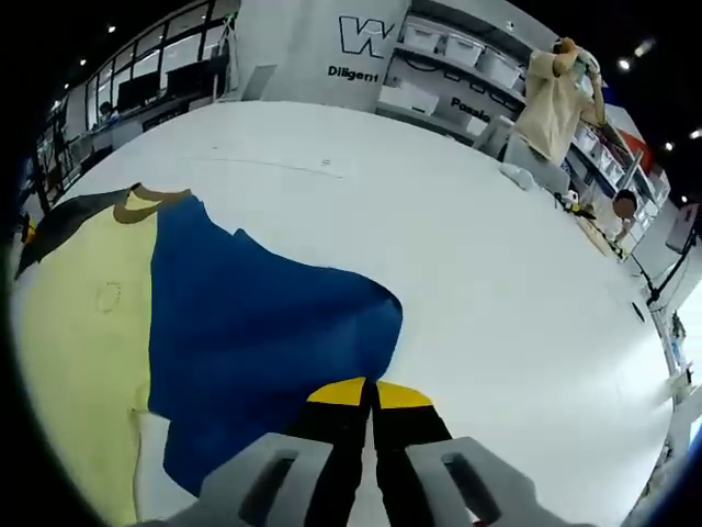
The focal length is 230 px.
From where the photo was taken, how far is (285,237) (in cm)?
18.7

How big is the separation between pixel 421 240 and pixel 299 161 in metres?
0.20

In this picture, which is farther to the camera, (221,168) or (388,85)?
(388,85)

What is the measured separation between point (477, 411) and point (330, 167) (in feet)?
1.05

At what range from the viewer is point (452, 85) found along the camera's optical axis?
1606 mm

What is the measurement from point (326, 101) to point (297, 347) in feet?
8.26

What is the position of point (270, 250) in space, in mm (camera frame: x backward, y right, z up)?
(-174, -74, 19)

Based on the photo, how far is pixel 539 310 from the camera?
20.3 cm

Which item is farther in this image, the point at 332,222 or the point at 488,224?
the point at 488,224

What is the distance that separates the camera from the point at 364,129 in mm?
498

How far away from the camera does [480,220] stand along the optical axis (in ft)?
0.98

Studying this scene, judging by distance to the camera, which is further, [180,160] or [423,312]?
[180,160]

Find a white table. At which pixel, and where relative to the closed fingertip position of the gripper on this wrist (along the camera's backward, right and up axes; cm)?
(494, 273), offset (-9.4, 13.0, 5.6)

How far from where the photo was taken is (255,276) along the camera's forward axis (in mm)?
151

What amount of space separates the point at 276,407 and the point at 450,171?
472 mm

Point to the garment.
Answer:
(165,318)

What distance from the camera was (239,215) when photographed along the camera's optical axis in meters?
0.19

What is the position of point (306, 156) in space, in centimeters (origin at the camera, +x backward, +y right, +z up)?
(-30.9, -8.5, 17.8)

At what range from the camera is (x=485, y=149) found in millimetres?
1248
